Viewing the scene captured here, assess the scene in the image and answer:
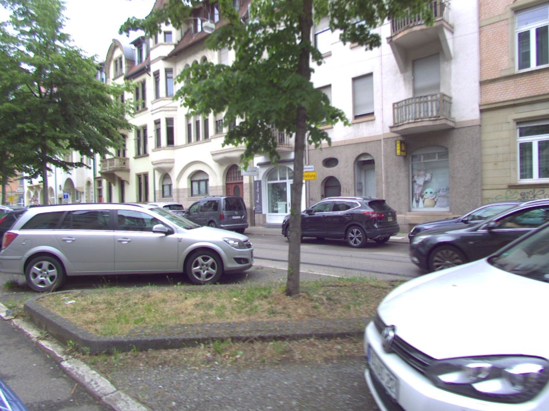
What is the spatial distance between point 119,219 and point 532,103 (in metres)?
12.9

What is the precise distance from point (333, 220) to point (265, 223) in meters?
8.92

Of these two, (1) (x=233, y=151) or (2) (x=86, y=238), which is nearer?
(2) (x=86, y=238)

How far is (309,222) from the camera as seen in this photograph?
504 inches

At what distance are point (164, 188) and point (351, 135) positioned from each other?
56.4ft

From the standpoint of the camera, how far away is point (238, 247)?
22.0ft

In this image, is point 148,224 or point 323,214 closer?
point 148,224

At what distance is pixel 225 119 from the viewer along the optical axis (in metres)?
3.76

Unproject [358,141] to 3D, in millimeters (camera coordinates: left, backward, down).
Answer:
(-3773, -16451, -2792)

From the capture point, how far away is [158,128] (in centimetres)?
2773

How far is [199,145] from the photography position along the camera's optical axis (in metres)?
24.6

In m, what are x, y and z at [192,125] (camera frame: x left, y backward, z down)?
(5.63, -25.62, -5.39)

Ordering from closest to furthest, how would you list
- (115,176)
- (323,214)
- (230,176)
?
(323,214), (230,176), (115,176)

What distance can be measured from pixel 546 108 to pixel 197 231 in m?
11.8

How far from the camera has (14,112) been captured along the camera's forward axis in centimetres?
1131

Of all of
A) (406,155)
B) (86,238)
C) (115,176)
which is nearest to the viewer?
(86,238)

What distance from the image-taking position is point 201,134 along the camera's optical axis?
2492 centimetres

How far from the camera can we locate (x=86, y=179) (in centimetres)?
3932

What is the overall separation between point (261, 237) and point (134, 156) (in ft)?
66.0

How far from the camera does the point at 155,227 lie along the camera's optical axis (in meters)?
6.30

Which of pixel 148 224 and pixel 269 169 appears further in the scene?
pixel 269 169

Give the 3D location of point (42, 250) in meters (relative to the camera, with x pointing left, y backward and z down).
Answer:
(3.93, -6.42, 0.74)

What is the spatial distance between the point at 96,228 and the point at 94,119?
816 centimetres
